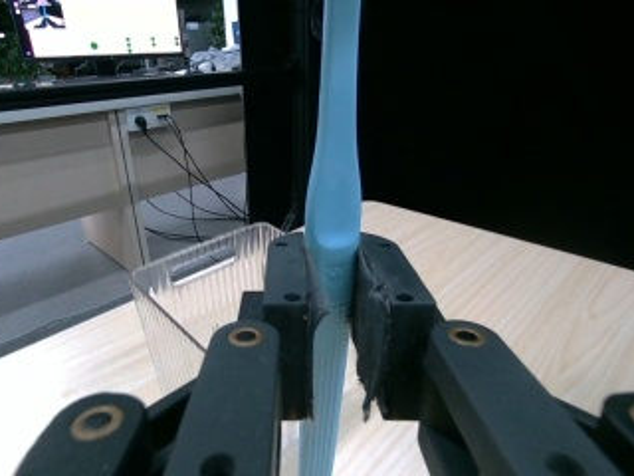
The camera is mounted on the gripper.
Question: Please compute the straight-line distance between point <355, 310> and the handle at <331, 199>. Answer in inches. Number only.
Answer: 1.0

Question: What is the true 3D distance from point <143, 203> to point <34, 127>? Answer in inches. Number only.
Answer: 32.2

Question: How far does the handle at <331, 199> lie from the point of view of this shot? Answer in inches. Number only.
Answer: 3.5

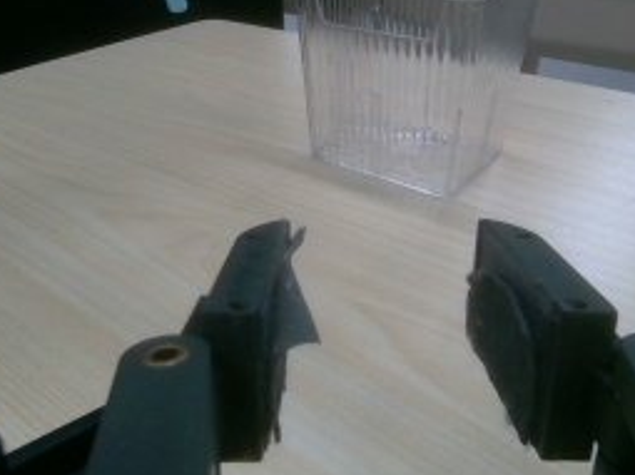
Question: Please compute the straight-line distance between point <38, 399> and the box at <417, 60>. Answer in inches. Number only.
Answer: 8.5

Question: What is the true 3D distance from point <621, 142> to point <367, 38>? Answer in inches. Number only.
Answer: 7.6

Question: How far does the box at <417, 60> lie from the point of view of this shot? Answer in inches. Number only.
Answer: 10.2

